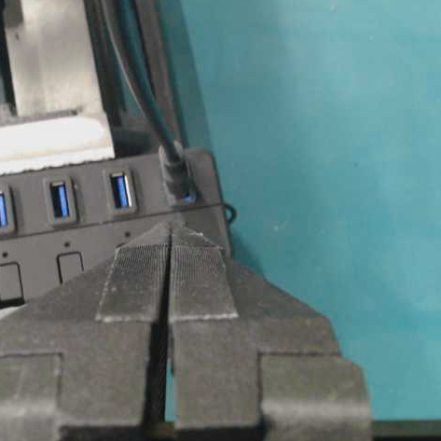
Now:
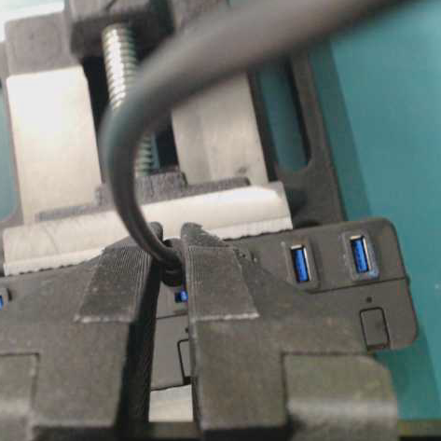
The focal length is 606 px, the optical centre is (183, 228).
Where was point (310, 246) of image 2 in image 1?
[130, 174]
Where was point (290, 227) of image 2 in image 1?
[112, 155]
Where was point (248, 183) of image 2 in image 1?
[75, 114]
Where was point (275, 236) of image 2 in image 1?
[97, 164]
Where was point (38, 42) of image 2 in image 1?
out of view
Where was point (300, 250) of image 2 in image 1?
[121, 178]
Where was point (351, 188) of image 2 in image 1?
[196, 135]
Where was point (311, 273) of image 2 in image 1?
[131, 200]
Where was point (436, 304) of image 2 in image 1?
[275, 244]
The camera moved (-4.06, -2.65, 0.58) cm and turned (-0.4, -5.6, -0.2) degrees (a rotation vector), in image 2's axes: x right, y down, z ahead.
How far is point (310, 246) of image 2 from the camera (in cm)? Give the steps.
Match in image 1: (130, 174)
Lens distortion: small
Corrected for the turn = (130, 174) rotated by (0.4, 5.6, 0.2) degrees = (190, 170)
Shift in x = 190 - 310 = -120 px
Pixels from centre = 190 - 183 = 7 px
Depth = (focal length * move right - pixels from centre * move ahead) / shift = (606 * (-4.06) - 7 * 0.58) / (-120) = (-2460.36 - 4.06) / (-120) = -2464.42 / (-120) = 20.5 cm
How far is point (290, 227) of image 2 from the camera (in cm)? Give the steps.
Match in image 1: (112, 155)
Lens distortion: small
Corrected for the turn = (112, 155) rotated by (0.4, 5.6, 0.2) degrees = (172, 151)
Shift in x = 172 - 290 = -118 px
Pixels from centre = 172 - 183 = -11 px
Depth = (focal length * move right - pixels from centre * move ahead) / shift = (606 * (-4.06) - (-11) * 0.58) / (-118) = (-2460.36 - (-6.38)) / (-118) = -2453.98 / (-118) = 20.8 cm
